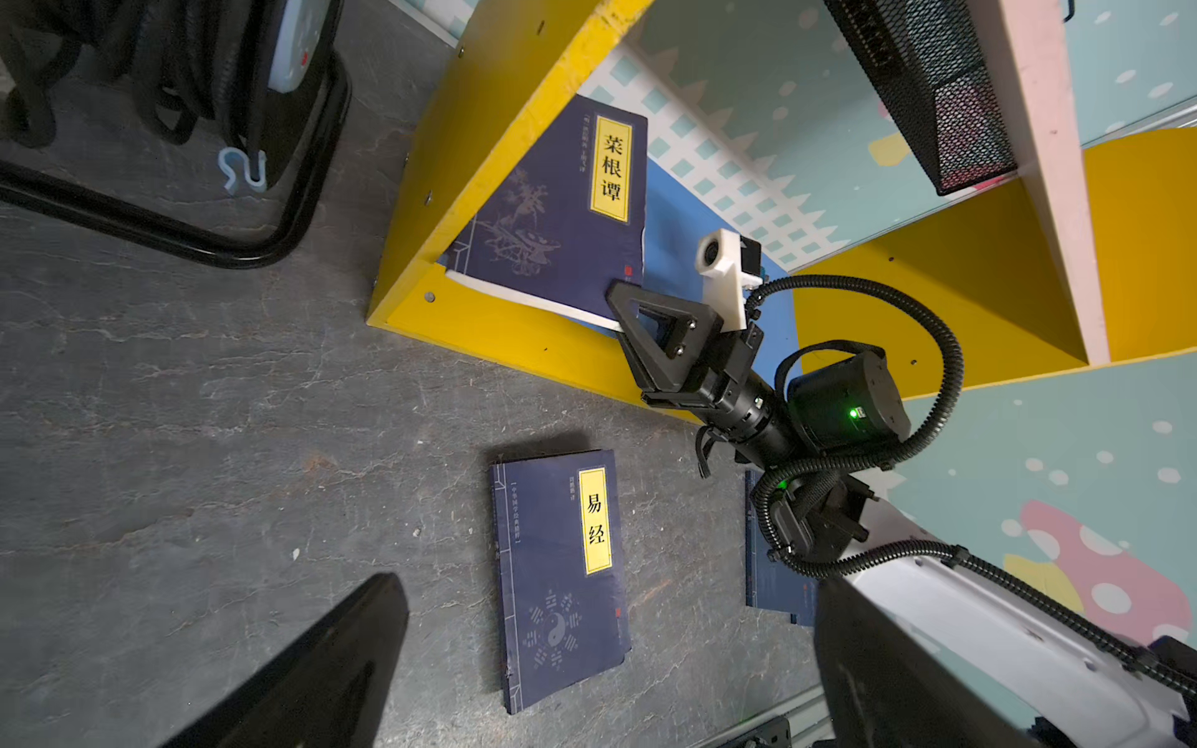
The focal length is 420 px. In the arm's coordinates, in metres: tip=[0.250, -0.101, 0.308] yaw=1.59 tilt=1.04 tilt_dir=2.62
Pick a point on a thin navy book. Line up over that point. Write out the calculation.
Thin navy book: at (550, 213)
Where the gripper would land: (335, 553)
Error right in the picture ~ 0.049 m
Error up in the picture ~ 0.193 m
Picture right, in the arm's axes = (cos(yaw), sin(yaw)) = (cos(1.59), sin(1.59)) = (-0.019, 1.000)
Picture up, in the arm's axes = (-sin(yaw), cos(yaw)) = (-1.000, -0.019)
Move = error right * picture right + error up * picture up = 0.049 * (-0.019, 1.000) + 0.193 * (-1.000, -0.019) = (-0.194, 0.045) m
Goal = tip + move = (0.250, -0.101) + (-0.194, 0.045) = (0.056, -0.056) m
Distance to move = sqrt((-0.194)**2 + 0.045**2) = 0.199 m
Lined up to begin with (within 0.02 m)? 0.199 >= 0.02, so no
